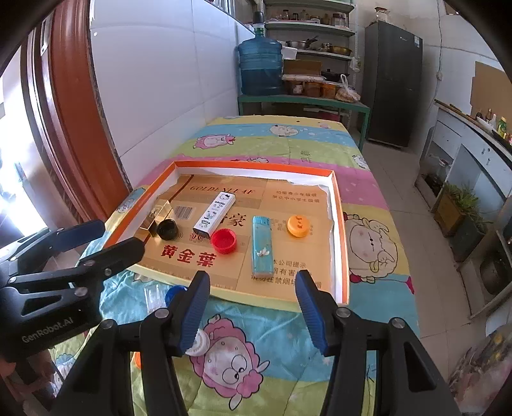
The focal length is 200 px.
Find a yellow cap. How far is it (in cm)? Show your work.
Location: (298, 226)
Edge pixels: (286, 226), (309, 226)
Apparent span = 309 - 286 = 23 px
Actual span ≈ 3.0 cm
Depth = focal length * actual span / apparent span = 200 * 3.0 / 23 = 26.1 cm
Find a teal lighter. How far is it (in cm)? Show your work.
Location: (262, 245)
Edge pixels: (251, 247), (272, 246)
Apparent span = sqrt((272 - 251)^2 + (247 - 246)^2) = 21 px
Actual span ≈ 2.3 cm
Depth = focal length * actual span / apparent span = 200 * 2.3 / 21 = 21.9 cm
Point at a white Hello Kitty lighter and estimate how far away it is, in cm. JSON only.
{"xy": [215, 214], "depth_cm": 26.2}
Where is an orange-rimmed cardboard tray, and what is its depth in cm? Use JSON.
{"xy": [344, 243], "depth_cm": 19.9}
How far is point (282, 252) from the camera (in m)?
0.232
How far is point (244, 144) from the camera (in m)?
0.468
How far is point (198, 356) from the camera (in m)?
0.152
